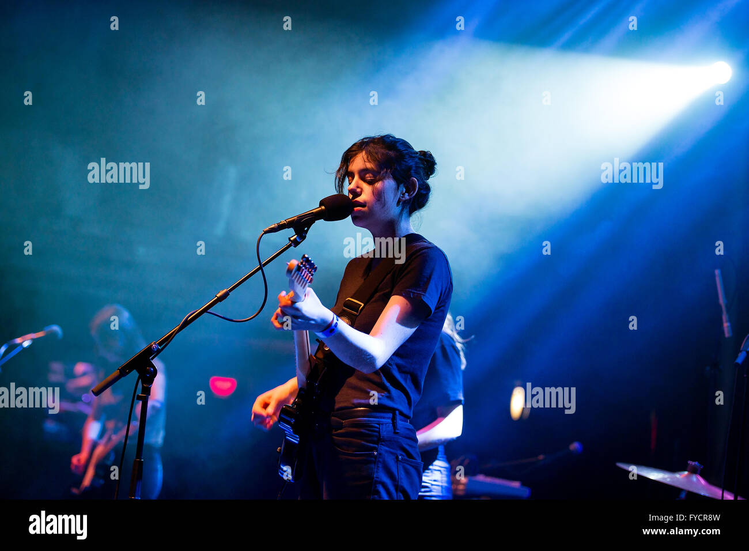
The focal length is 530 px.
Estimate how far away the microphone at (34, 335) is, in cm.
358.0
